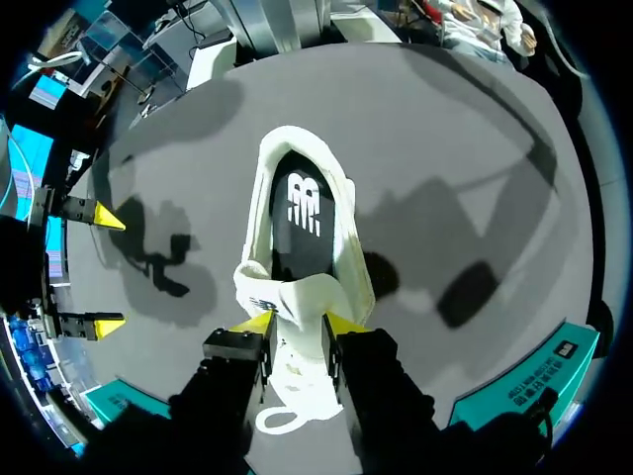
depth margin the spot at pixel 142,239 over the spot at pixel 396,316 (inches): 2.1
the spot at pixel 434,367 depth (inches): 7.9
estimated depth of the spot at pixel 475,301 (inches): 7.9
